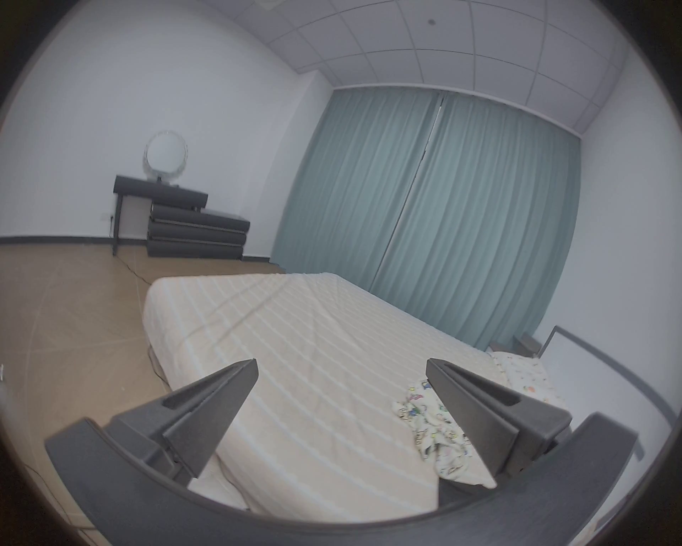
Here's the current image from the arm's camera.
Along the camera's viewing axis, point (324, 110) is 2.17 metres out.
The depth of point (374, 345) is 0.81 metres.
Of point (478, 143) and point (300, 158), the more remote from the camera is point (300, 158).
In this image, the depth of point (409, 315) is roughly 1.44 metres.
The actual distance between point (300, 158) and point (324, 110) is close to 0.87 metres.
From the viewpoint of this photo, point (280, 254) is 2.60 metres away.
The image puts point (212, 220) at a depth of 1.81 metres.
